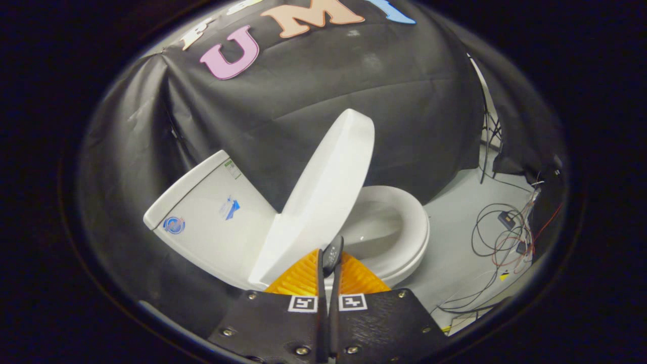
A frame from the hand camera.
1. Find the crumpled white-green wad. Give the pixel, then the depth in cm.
I'd need a view that shows the crumpled white-green wad, and this one doesn't.
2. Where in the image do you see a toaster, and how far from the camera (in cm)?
I don't see a toaster.
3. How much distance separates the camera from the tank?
Roughly 33.8 centimeters from the viewpoint.
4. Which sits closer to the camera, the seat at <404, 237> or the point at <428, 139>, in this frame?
I'd say the seat at <404, 237>.
